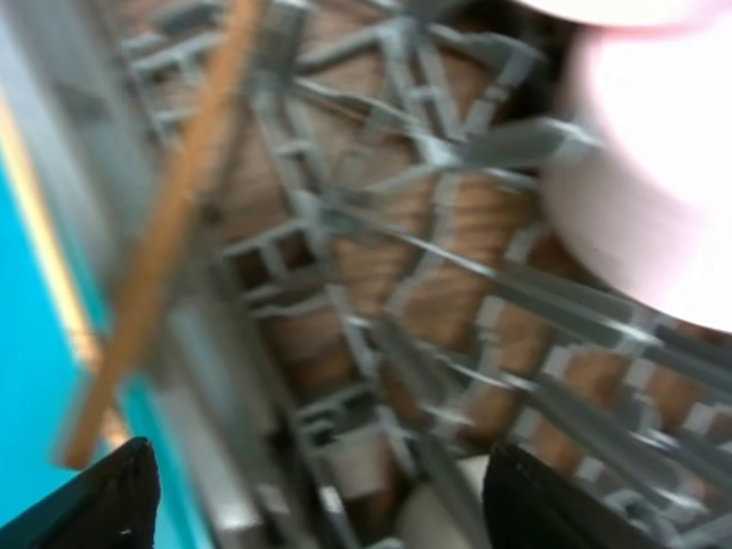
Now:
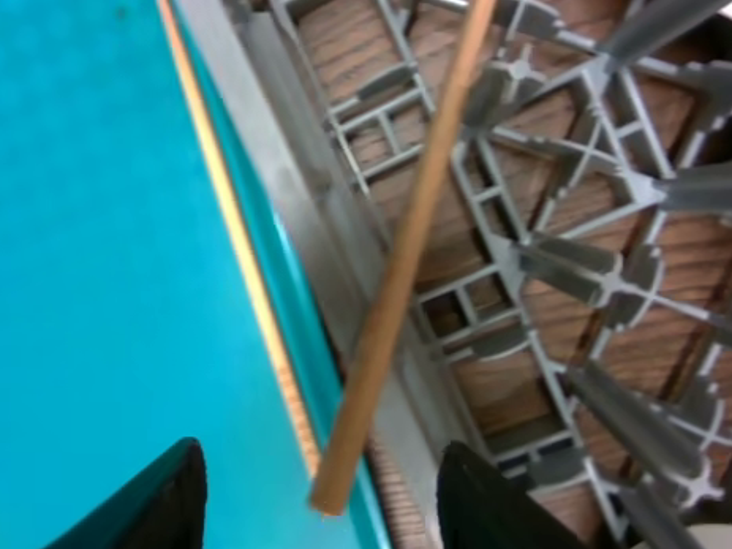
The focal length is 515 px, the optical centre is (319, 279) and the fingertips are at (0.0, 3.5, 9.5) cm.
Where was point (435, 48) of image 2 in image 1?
out of view
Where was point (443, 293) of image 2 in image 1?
[248, 247]
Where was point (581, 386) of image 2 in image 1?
[379, 339]
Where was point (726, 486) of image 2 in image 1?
[478, 416]
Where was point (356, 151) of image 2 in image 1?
[161, 95]
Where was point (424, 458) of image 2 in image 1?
[193, 416]
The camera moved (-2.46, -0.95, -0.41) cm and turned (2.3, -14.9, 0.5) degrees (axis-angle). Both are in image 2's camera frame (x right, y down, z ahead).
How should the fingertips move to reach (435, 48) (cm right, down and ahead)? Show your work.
Same point in image 1: out of view, so can't triangulate
Depth by eye: about 19.9 cm
Right of the camera = (x - centre x) * depth / focal length = (435 - 319) * 19.9 / 515 = 4.5 cm
Down from the camera = (y - centre y) * depth / focal length = (48 - 279) * 19.9 / 515 = -8.9 cm
Offset = (right, down, depth) - fingertips = (4.5, -8.9, 19.9) - (0.0, 3.5, 9.5) = (4.5, -12.4, 10.4) cm
Between the fingers? no
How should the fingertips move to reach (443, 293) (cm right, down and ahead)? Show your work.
Same point in image 1: (248, 247)
Lens distortion: small
Without the rotation = (248, 247) rotated by (-2.3, 14.9, -0.5) degrees = (383, 268)
Parallax in x = 383 - 443 = -60 px
Pixels from centre = 383 - 319 = 64 px
Depth = (focal length * move right - pixels from centre * move ahead) / parallax = (515 * (-2.46) - 64 * (-0.41)) / (-60) = (-1266.9 - (-26.24)) / (-60) = -1240.66 / (-60) = 20.7 cm
Right of the camera = (x - centre x) * depth / focal length = (443 - 319) * 20.7 / 515 = 5.0 cm
Down from the camera = (y - centre y) * depth / focal length = (293 - 279) * 20.7 / 515 = 0.6 cm
Offset = (right, down, depth) - fingertips = (5.0, 0.6, 20.7) - (0.0, 3.5, 9.5) = (5.0, -2.9, 11.2) cm
Between the fingers? no
